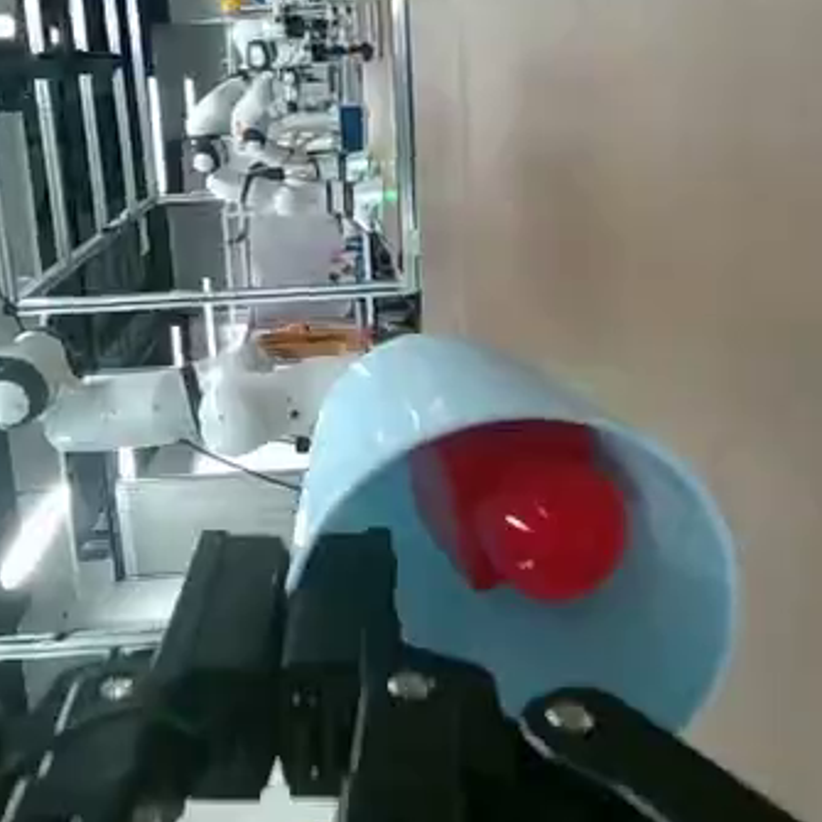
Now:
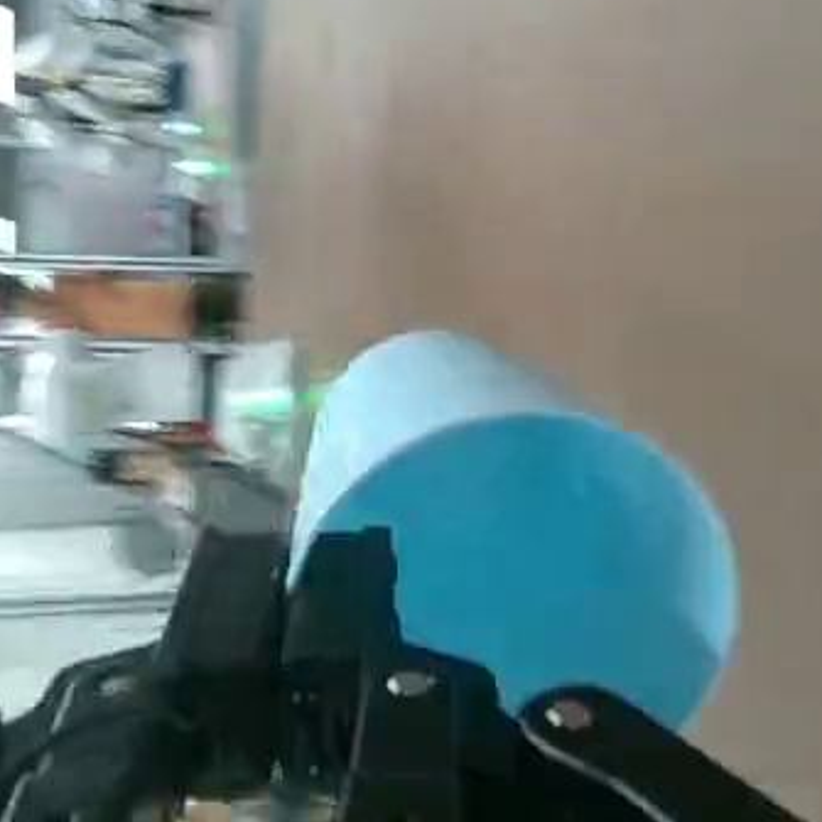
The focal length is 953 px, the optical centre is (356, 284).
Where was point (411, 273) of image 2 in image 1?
[546, 230]
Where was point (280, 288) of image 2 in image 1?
[448, 291]
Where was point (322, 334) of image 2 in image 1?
[483, 323]
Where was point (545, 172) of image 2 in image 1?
[647, 74]
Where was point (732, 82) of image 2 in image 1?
out of view
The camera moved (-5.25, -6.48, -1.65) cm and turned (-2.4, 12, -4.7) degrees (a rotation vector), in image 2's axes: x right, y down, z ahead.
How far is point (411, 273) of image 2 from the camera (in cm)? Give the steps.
Match in image 1: (546, 230)
Lens distortion: small
With the camera's turn undone = (546, 230) rotated by (2.4, -12, 4.7) degrees = (350, 199)
Disparity in y = 199 − 273 = -74 px
Pixels from centre = 199 − 284 = -85 px
Depth = (focal length × move down − pixels from centre × move ahead) / disparity = (953 × (-6.48) − (-85) × (-1.65)) / (-74) = (-6175.44 − 140.25) / (-74) = -6315.69 / (-74) = 85.3 cm
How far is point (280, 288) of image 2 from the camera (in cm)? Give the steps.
Match in image 1: (448, 291)
Lens distortion: small
With the camera's turn undone = (448, 291) rotated by (2.4, -12, 4.7) degrees = (249, 250)
Disparity in y = 250 − 288 = -38 px
Pixels from centre = 250 − 284 = -34 px
Depth = (focal length × move down − pixels from centre × move ahead) / disparity = (953 × (-6.48) − (-34) × (-1.65)) / (-38) = (-6175.44 − 56.1) / (-38) = -6231.54 / (-38) = 164.0 cm
